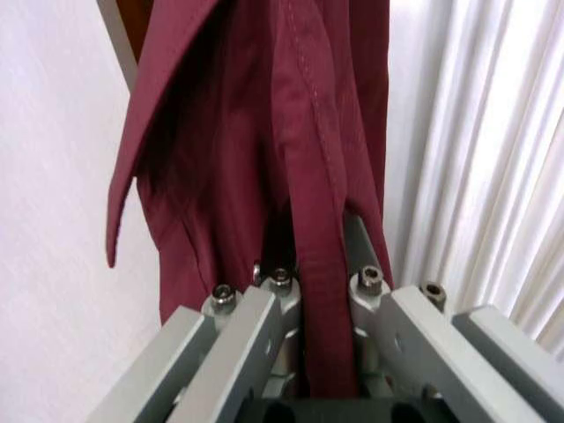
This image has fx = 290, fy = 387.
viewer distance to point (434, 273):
18.4 in.
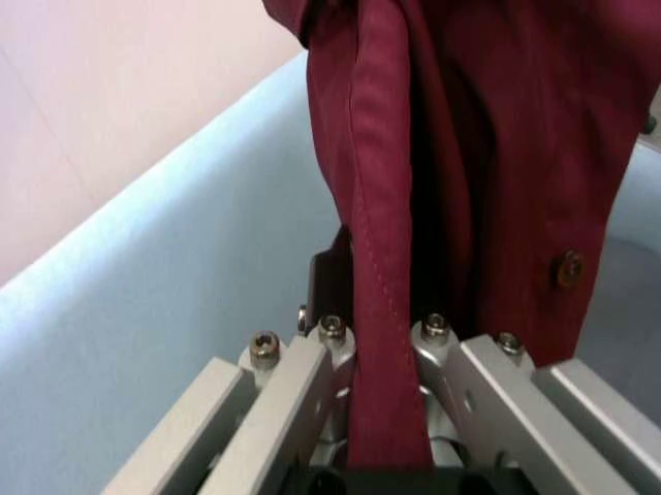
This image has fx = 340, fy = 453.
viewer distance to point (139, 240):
19.5 in.
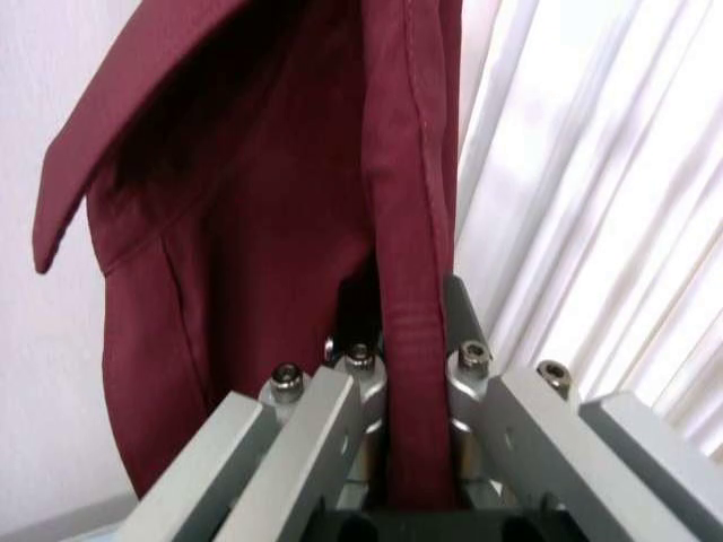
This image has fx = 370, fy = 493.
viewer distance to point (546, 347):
19.6 in.
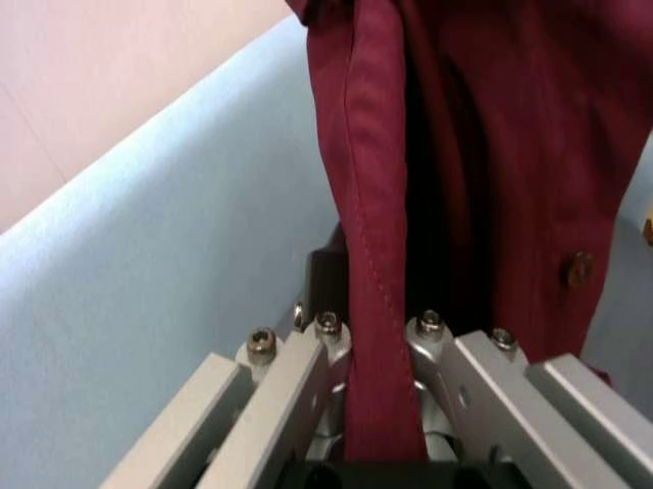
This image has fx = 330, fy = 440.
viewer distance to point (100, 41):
20.2 in.
